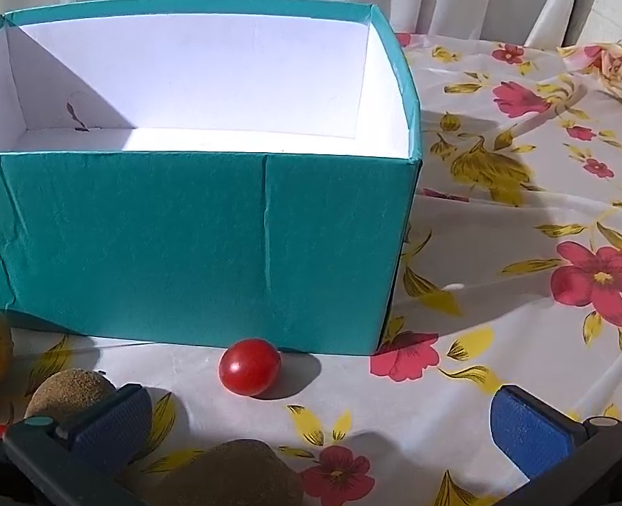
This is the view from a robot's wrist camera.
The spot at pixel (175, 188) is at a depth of 7.1 inches.
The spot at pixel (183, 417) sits 8.5 inches from the camera.
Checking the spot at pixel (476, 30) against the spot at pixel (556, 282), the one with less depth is the spot at pixel (556, 282).
